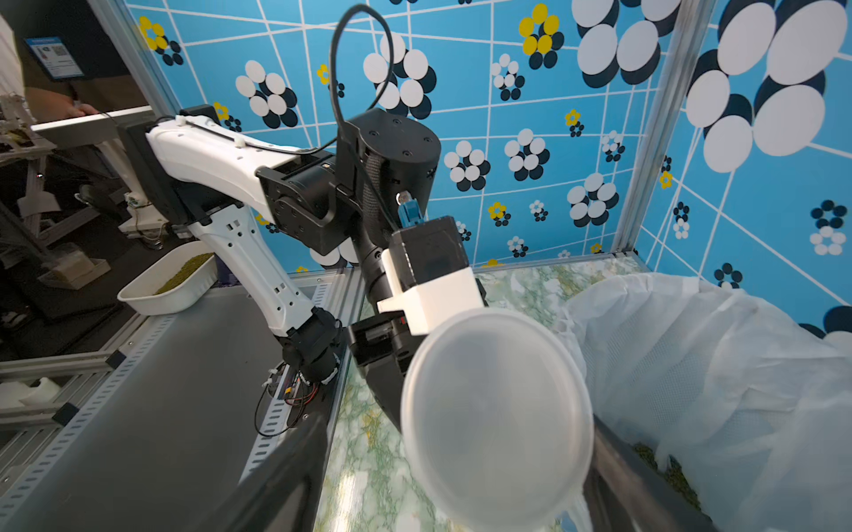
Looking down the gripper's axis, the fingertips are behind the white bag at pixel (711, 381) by 18 cm.
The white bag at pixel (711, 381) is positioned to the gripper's right.
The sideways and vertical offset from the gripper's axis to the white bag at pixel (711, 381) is 30 cm to the right and 17 cm down.
